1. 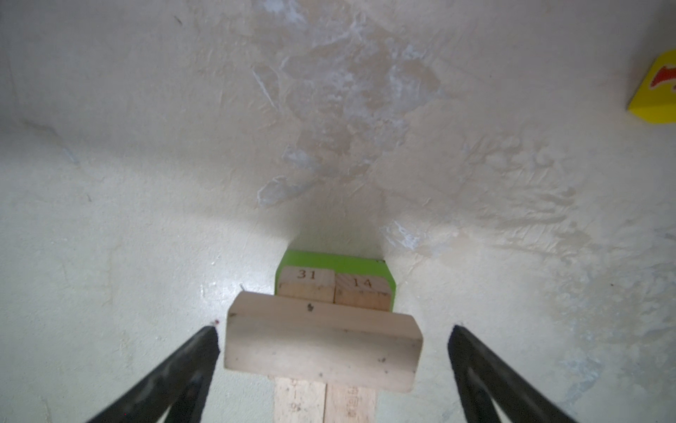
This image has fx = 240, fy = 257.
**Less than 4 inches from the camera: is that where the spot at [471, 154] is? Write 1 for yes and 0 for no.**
0

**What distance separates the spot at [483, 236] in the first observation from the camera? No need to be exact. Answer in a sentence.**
The camera is 6 inches from the spot at [483, 236] in the first observation.

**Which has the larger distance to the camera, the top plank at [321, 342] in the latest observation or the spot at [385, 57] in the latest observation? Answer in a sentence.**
That's the spot at [385, 57] in the latest observation.

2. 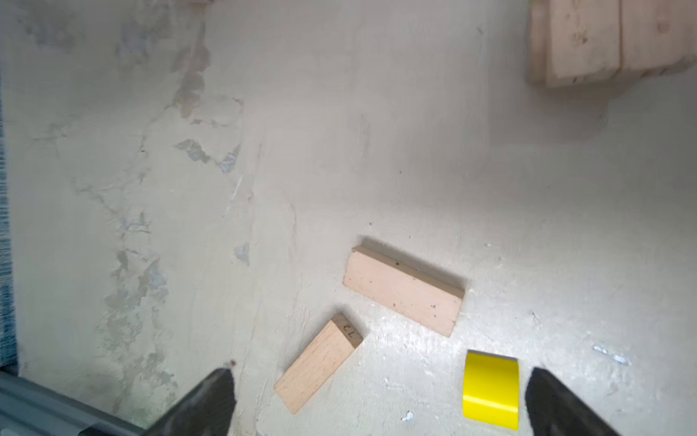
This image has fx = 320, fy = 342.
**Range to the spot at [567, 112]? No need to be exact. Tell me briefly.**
Depth: 6 inches.

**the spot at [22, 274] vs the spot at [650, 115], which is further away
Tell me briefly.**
Looks like the spot at [22, 274].

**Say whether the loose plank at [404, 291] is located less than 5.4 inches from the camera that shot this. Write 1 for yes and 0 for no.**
0

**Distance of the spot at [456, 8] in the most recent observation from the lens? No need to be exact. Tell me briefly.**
Close to 7 inches.

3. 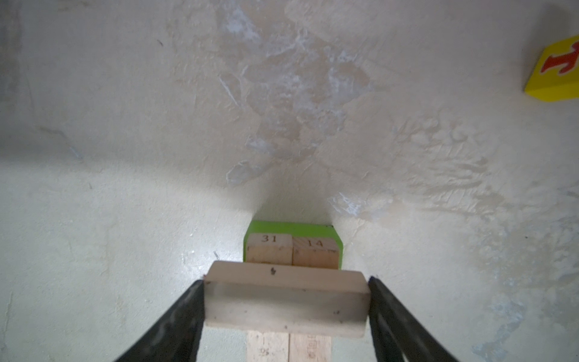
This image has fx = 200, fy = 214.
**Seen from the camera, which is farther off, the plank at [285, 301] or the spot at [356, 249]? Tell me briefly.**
Looks like the spot at [356, 249].

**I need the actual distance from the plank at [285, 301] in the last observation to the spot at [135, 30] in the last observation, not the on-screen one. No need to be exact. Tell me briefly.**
Around 7 inches, point to point.

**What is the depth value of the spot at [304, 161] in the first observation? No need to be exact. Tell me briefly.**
Looks like 5 inches.

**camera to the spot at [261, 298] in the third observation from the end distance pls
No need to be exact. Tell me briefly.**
Depth: 4 inches.

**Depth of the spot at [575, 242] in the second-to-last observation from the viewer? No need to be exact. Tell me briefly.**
Estimated at 6 inches.

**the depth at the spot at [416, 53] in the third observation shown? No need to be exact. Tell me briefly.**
Close to 5 inches.

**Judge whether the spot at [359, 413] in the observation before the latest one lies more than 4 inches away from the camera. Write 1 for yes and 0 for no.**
1

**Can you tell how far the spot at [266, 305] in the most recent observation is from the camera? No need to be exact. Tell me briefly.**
4 inches, roughly.

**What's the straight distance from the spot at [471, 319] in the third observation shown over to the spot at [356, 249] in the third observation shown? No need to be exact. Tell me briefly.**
approx 4 inches

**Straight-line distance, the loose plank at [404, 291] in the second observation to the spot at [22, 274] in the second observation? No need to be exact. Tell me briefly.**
Just about 19 inches.

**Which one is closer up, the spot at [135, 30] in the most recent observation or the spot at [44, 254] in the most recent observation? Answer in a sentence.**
It's the spot at [135, 30] in the most recent observation.

